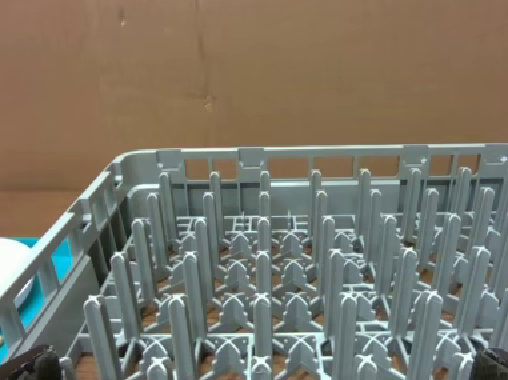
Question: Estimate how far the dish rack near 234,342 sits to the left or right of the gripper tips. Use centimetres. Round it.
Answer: left 3 cm

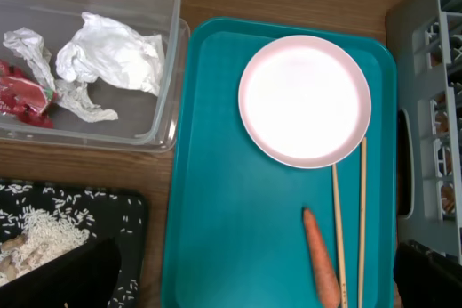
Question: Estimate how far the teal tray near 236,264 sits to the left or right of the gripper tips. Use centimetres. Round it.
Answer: left 3 cm

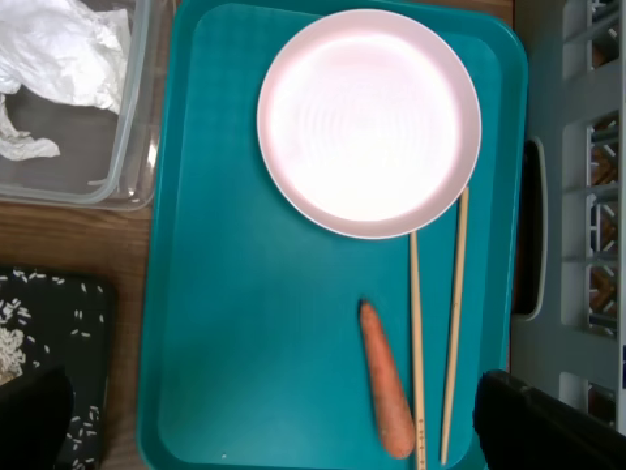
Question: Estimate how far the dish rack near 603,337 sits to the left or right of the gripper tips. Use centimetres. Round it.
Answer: right 23 cm

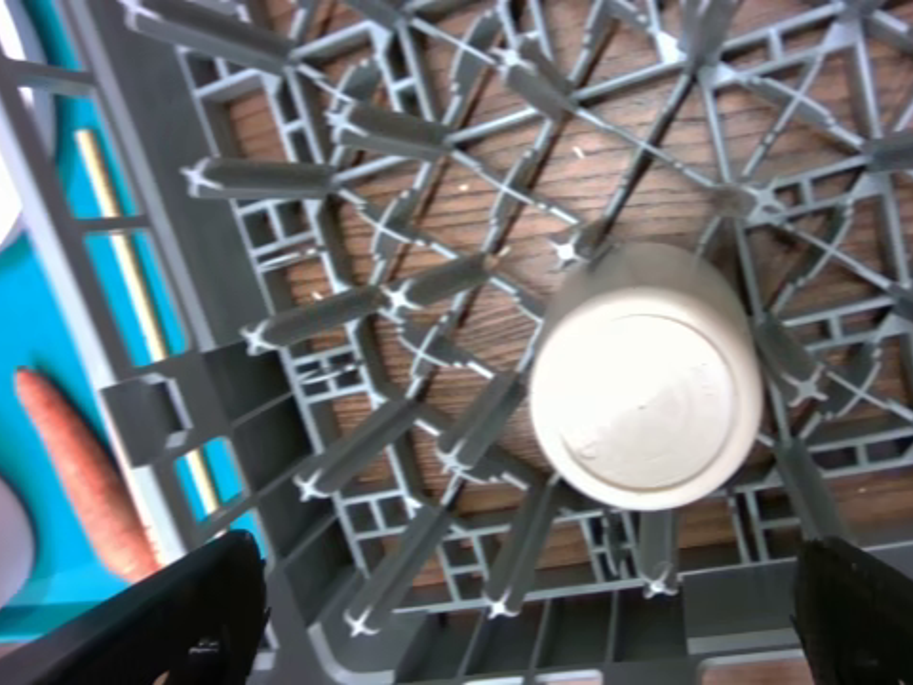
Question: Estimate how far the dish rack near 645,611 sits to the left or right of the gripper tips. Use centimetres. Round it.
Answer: right 5 cm

